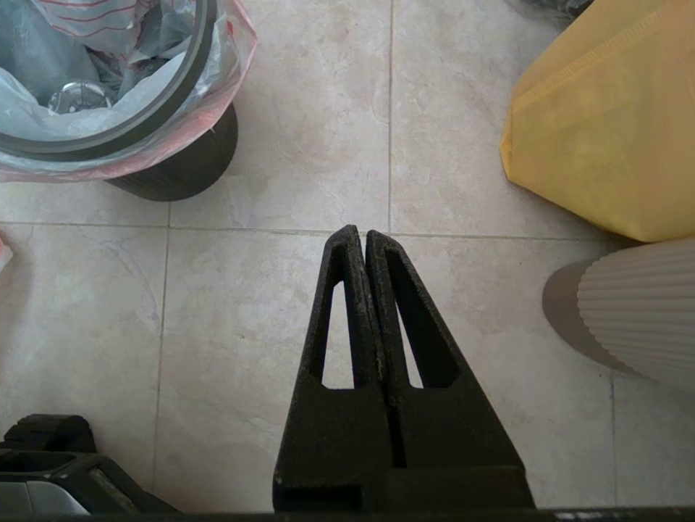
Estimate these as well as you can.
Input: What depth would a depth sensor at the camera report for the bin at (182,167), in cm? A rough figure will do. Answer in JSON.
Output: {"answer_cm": 52}
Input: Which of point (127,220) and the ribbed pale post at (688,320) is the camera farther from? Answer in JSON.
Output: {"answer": "point (127,220)"}
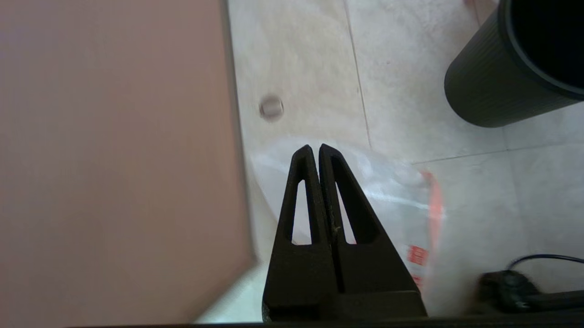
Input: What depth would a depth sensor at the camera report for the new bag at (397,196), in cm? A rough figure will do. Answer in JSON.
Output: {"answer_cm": 57}
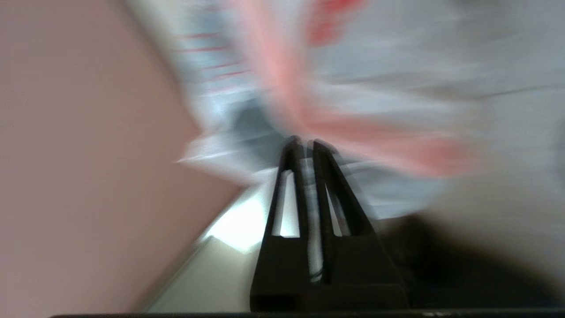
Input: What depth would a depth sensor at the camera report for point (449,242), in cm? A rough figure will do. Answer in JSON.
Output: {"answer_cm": 61}
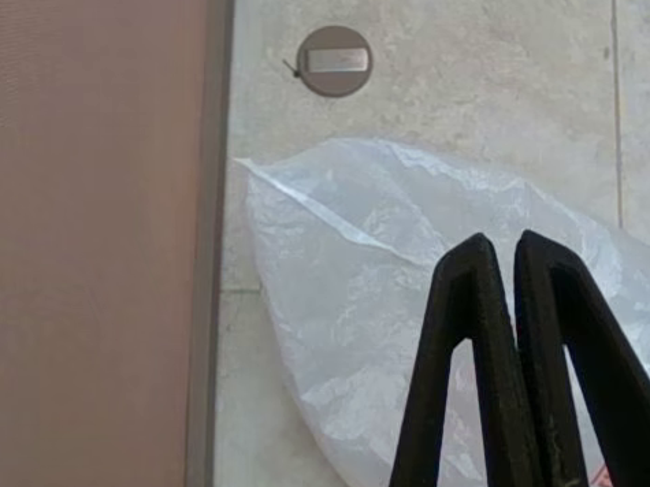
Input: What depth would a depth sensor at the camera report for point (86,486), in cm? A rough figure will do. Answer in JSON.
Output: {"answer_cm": 44}
